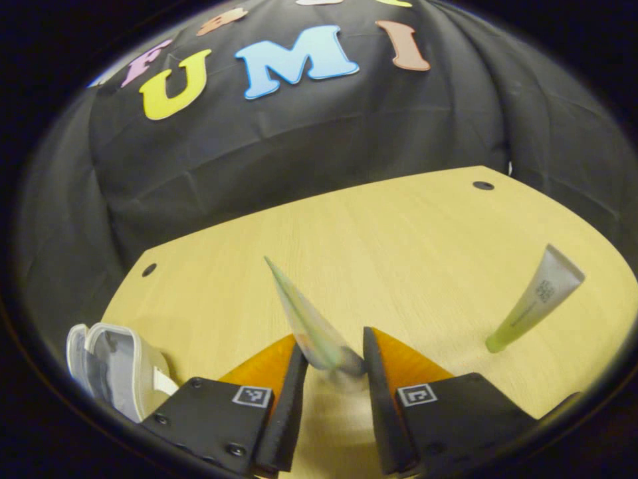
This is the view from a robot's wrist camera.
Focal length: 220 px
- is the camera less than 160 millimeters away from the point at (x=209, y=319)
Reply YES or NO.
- NO
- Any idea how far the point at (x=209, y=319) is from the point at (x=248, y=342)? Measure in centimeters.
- 9.4 centimeters
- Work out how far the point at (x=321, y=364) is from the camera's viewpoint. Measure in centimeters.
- 10.2 centimeters
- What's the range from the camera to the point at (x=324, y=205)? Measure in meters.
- 0.519 meters
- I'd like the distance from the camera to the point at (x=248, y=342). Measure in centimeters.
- 22.9 centimeters
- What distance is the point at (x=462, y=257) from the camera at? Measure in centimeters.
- 25.2 centimeters
